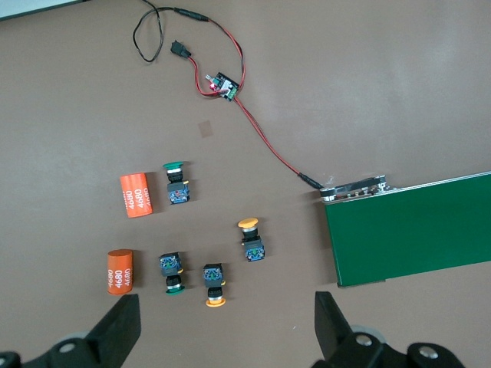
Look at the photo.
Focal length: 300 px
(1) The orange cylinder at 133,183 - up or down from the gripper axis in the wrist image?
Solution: Up
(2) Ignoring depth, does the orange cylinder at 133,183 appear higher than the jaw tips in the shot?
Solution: Yes
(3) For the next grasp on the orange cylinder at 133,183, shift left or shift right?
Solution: Left
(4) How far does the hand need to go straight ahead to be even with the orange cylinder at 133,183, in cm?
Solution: 39.5 centimetres
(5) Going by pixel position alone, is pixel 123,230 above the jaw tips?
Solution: Yes
